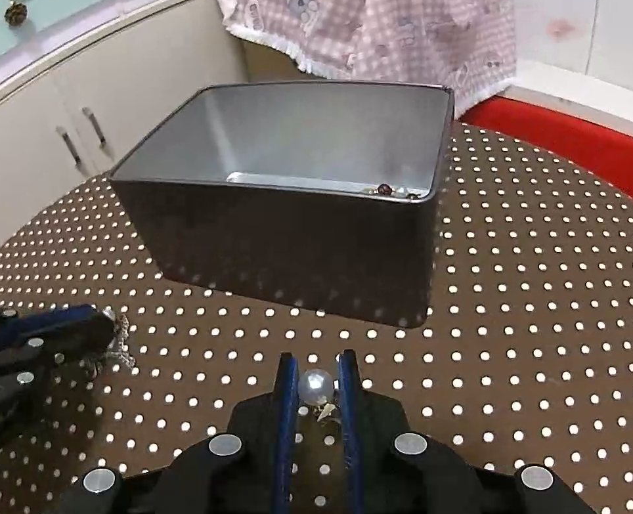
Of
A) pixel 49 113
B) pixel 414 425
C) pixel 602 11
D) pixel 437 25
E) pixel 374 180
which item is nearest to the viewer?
pixel 414 425

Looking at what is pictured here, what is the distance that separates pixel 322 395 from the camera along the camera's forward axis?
0.391 ft

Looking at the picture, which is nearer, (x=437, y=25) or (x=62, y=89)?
(x=62, y=89)

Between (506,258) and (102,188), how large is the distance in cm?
29.5

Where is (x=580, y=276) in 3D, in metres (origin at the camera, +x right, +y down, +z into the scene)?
(0.131, 0.008, 0.171)

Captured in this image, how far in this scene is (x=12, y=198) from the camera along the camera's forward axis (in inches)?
24.57

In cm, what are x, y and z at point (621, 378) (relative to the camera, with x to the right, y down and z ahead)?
(13.0, 5.0, 13.1)

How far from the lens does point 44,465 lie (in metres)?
0.139

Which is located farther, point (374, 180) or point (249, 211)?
point (374, 180)

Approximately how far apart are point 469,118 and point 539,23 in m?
0.477

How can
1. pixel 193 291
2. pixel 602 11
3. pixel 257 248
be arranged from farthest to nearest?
1. pixel 602 11
2. pixel 193 291
3. pixel 257 248

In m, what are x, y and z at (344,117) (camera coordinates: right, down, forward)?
(0.015, -0.075, 0.209)

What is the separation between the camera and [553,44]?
1.078m

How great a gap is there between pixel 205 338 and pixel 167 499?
12.4cm

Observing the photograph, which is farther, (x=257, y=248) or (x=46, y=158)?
(x=46, y=158)

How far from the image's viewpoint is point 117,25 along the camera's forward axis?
2.246 ft

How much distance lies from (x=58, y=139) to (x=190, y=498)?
837mm

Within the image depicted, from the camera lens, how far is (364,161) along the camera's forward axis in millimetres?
226

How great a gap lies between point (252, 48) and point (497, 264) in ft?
3.197

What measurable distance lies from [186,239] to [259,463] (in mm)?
122

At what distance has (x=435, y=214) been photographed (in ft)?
0.426

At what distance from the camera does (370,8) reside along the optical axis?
64.8cm

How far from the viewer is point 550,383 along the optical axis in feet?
0.454
